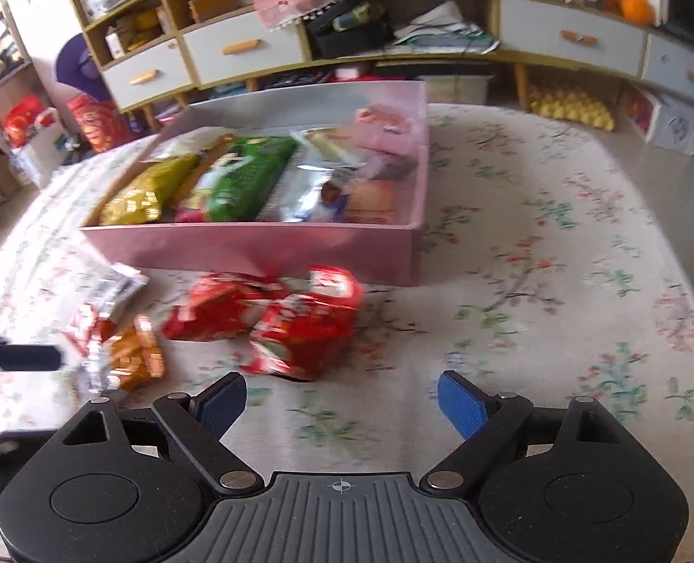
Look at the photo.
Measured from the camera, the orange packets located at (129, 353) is 183 millimeters away.
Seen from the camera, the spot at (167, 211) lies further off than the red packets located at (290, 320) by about 89 millimeters.
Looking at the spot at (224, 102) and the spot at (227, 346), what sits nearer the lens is the spot at (227, 346).
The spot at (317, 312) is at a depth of 140 millimeters.
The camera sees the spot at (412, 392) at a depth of 159 millimeters.
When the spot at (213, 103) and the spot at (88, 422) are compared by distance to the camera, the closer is the spot at (88, 422).
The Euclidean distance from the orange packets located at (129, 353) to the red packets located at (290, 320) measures 122 millimeters.
